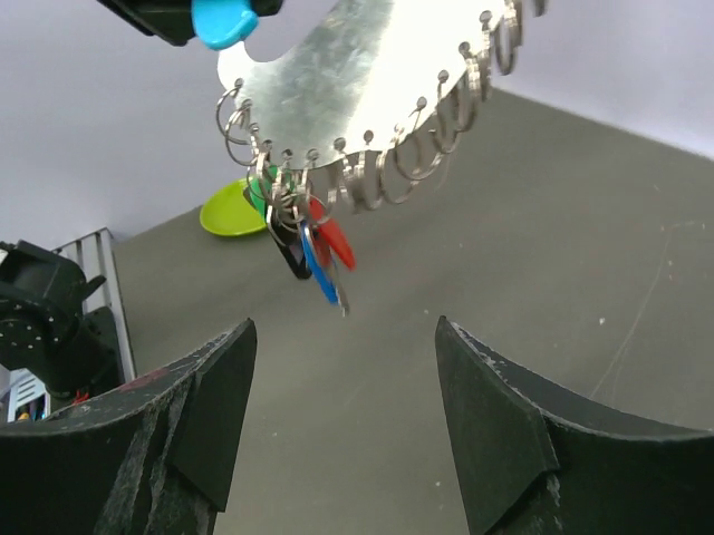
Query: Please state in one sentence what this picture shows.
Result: The picture shows a view from between two dark gripper fingers of a curved metal piece hung with many small rings, above a grey surface.
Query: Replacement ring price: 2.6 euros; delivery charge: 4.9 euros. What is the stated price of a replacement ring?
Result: 2.6 euros
Query: Is the point at (335,78) less than 6 centimeters away from where the picture was taken?
Result: No.
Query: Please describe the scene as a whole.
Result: Two dark gripper fingers extend into the lower part of the view, over a largely bare grey surface with a few pale marks. Above them hangs a shiny metal piece edged with rings, with a cluster of colourful items, including red and blue ones, beneath it. A yellow-green dish rests near a pale wall, and dark mechanical equipment stands at the left.
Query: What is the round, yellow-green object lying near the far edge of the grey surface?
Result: A plate or shallow dish
Query: depth from camera for the keys at (315,247)
Give it in centimeters. Number only.
Result: 16.8
